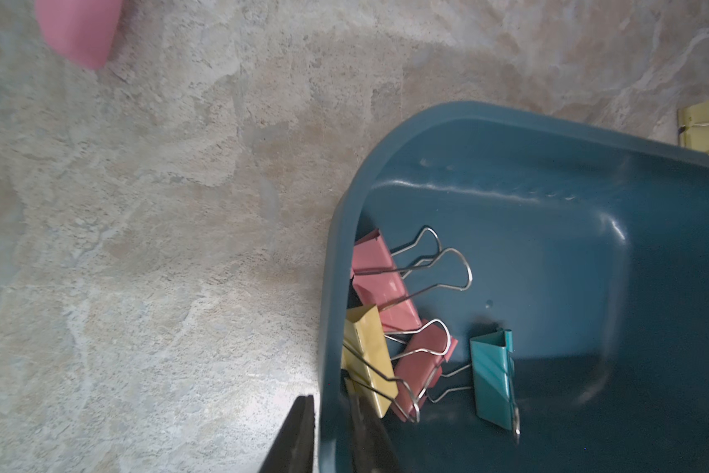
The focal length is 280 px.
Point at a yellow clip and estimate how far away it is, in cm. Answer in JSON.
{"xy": [365, 339], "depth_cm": 13.3}
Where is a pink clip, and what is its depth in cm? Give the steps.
Location: (379, 289)
Endpoints: (359, 297), (401, 277)
Size in pixels = √((401 − 359)² + (297 − 277)²) = 47 px
Physical size ≈ 2.3 cm
Depth = focal length × physical size ÷ size in pixels = 280 × 2.3 ÷ 47 = 13.7 cm
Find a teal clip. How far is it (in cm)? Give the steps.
Location: (491, 346)
Endpoints: (473, 389), (512, 385)
Size in pixels = √((512 − 473)² + (389 − 385)²) = 39 px
Physical size ≈ 2.3 cm
Depth = focal length × physical size ÷ size in pixels = 280 × 2.3 ÷ 39 = 16.5 cm
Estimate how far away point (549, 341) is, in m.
0.185
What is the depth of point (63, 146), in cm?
11.7
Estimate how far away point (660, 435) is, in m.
0.167
